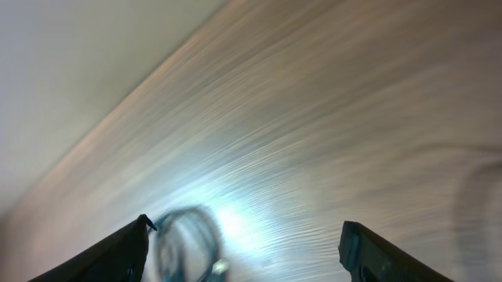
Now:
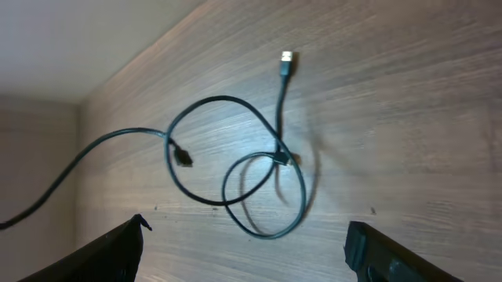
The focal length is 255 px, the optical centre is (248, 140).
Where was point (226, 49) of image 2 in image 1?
[137, 146]
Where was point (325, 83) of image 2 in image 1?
[212, 164]
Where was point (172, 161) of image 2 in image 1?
hidden
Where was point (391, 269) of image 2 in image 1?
on the gripper
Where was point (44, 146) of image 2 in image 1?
out of view
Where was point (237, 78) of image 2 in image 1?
[149, 170]
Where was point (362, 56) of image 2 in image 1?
[231, 140]
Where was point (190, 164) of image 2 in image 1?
hidden
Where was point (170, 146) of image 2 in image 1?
hidden
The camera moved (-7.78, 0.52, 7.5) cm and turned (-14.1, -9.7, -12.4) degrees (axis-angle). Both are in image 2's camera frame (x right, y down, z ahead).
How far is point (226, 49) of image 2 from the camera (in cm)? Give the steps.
In image 1: (137, 146)
Lens distortion: small
Corrected for the turn = (137, 146) rotated by (14.1, 9.7, 12.4) degrees = (190, 65)
Parallax in x = 190 - 226 = -36 px
Pixels from centre = 190 - 248 = -58 px
Depth = (focal length × move right - pixels from centre × move ahead) / parallax = (255 × (-7.78) - (-58) × 7.5) / (-36) = (-1983.9 - (-435)) / (-36) = -1548.9 / (-36) = 43.0 cm
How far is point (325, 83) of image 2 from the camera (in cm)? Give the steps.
In image 1: (212, 164)
Lens distortion: small
Corrected for the turn = (212, 164) rotated by (14.1, 9.7, 12.4) degrees = (258, 98)
Parallax in x = 258 - 325 = -67 px
Pixels from centre = 258 - 248 = 10 px
Depth = (focal length × move right - pixels from centre × move ahead) / parallax = (255 × (-7.78) - 10 × 7.5) / (-67) = (-1983.9 - 75) / (-67) = -2058.9 / (-67) = 30.7 cm
